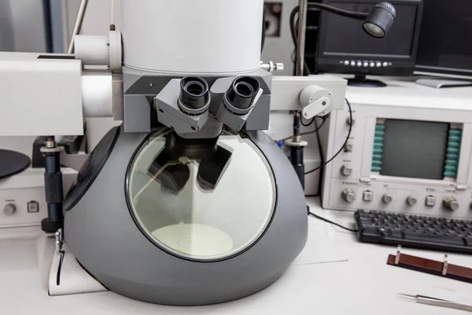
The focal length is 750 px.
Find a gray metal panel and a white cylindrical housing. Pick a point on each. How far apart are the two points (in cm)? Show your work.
Gray metal panel: at (166, 271), depth ≈ 135.2 cm
White cylindrical housing: at (97, 94), depth ≈ 139.9 cm
Difference in the image plane ≈ 35.0 cm
Depth difference = 139.9 - 135.2 = 4.7 cm
Straight-line distance = √(difference in the image plane² + depth difference²) = √(35.0² + 4.7²) = 35.3 cm
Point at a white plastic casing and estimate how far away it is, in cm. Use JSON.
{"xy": [299, 85], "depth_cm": 156.3}
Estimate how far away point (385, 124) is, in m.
1.808
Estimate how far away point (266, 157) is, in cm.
149.4
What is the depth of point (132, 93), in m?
1.371
